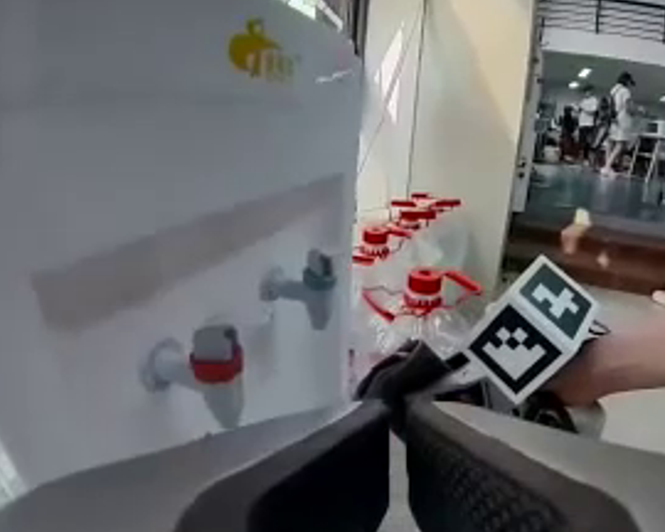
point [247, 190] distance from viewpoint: 18.6 centimeters
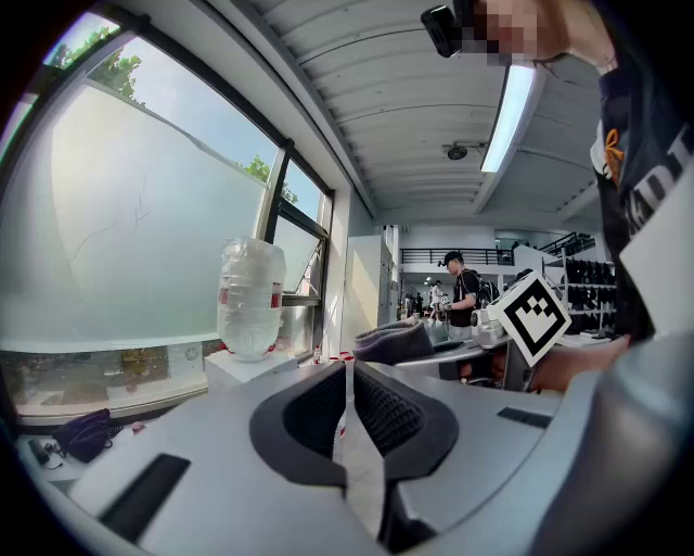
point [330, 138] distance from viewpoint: 137.6 centimeters
